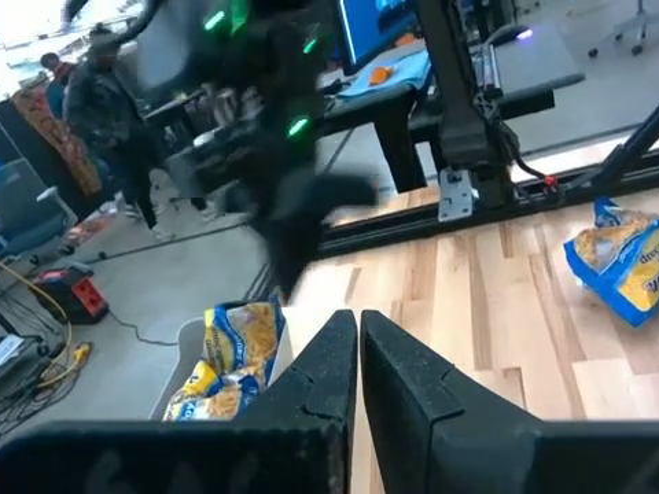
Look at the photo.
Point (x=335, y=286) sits 26.5 inches from the camera.
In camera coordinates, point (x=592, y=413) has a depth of 14.3 inches.
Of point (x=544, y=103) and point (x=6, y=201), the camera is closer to point (x=544, y=103).
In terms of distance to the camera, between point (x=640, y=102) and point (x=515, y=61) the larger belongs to point (x=640, y=102).
